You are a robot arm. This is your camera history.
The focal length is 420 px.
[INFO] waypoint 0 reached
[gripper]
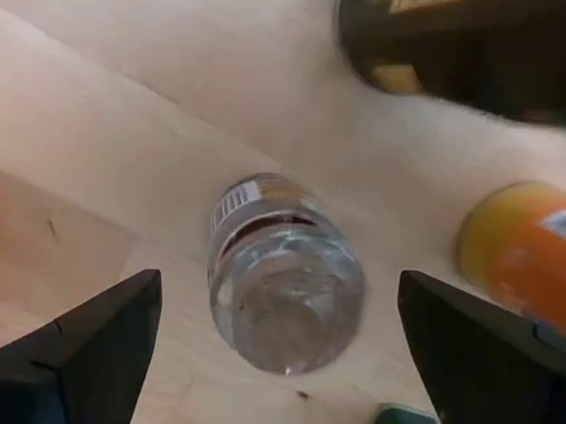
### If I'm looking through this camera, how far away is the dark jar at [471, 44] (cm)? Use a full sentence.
Seen from the camera, the dark jar at [471, 44] lies at a depth of 7 centimetres.

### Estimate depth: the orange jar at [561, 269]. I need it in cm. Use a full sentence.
In camera coordinates, the orange jar at [561, 269] has a depth of 12 centimetres.

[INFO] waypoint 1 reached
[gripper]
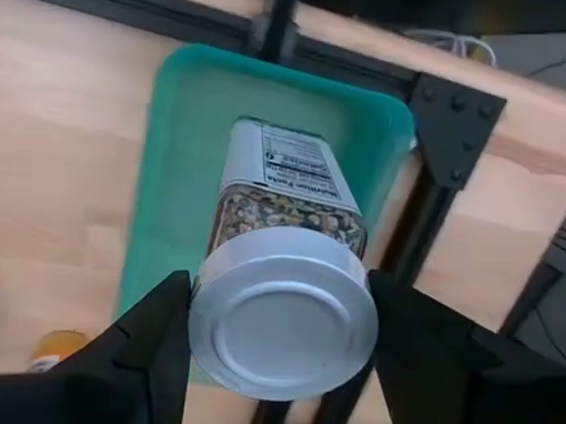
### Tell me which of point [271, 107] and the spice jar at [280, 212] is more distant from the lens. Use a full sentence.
Of point [271, 107] and the spice jar at [280, 212], the one with the larger depth is point [271, 107].

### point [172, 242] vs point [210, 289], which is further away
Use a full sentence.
Between point [172, 242] and point [210, 289], the one lying at greater depth is point [172, 242].

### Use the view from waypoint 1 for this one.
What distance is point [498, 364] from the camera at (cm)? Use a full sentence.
Relative to the camera, point [498, 364] sits at a depth of 6 centimetres.

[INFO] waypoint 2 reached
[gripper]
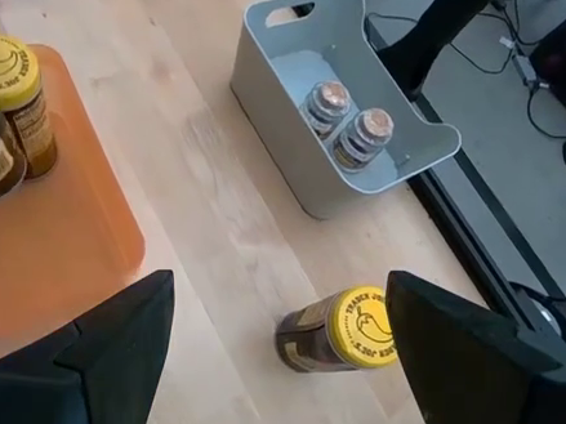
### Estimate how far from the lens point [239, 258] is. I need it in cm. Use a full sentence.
The estimated depth of point [239, 258] from the camera is 35 centimetres.

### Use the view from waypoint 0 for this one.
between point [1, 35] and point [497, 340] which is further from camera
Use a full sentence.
Of point [1, 35] and point [497, 340], the one farther from the camera is point [1, 35].

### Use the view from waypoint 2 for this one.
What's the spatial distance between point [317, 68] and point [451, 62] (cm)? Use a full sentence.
Taking depth into account, point [317, 68] and point [451, 62] are 176 centimetres apart.

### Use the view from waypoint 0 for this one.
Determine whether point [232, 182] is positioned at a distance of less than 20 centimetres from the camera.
Yes

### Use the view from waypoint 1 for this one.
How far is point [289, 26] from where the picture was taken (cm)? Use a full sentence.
In camera coordinates, point [289, 26] has a depth of 21 centimetres.

